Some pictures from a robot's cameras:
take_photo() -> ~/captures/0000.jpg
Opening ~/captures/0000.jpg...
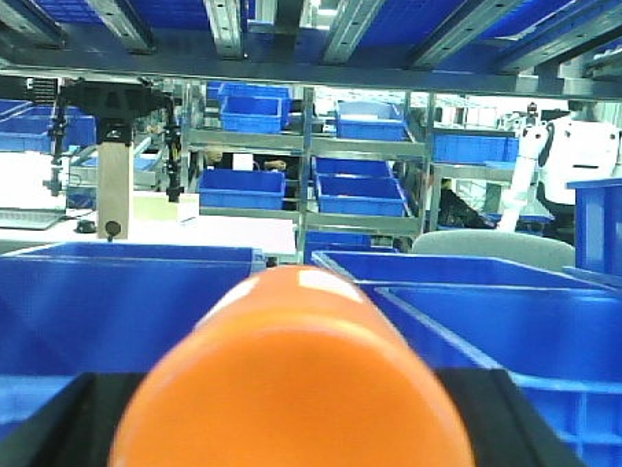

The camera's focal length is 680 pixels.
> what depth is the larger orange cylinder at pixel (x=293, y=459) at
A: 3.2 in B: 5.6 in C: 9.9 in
A
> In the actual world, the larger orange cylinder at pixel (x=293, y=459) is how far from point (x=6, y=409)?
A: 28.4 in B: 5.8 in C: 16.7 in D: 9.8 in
D
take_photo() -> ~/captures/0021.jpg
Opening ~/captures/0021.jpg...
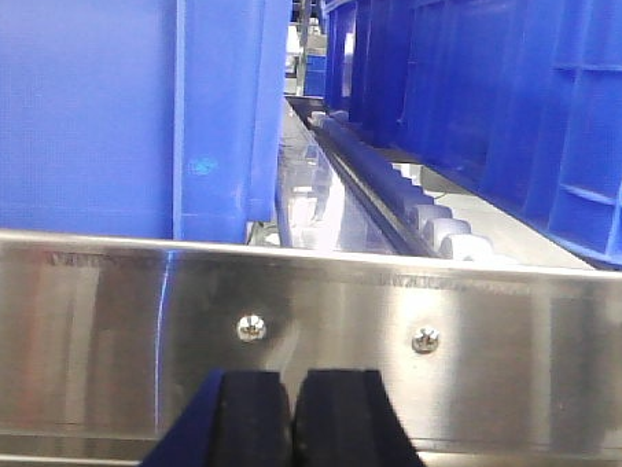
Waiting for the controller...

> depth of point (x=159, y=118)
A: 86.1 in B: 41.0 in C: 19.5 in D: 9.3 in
D
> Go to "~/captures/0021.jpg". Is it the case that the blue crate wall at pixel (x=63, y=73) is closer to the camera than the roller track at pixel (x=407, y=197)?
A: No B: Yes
B
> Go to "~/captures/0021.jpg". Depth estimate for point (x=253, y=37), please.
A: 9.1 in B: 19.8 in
A
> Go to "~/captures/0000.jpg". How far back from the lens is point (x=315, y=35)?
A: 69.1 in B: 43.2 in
B
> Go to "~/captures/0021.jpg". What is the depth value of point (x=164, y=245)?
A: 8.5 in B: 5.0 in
A
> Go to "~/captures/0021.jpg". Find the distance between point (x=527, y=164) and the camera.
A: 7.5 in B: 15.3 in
B
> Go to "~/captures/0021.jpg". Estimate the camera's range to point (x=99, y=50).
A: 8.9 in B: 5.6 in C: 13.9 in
A
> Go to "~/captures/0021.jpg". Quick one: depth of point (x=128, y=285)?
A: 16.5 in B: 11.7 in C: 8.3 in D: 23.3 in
C
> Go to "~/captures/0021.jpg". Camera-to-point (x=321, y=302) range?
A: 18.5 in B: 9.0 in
B
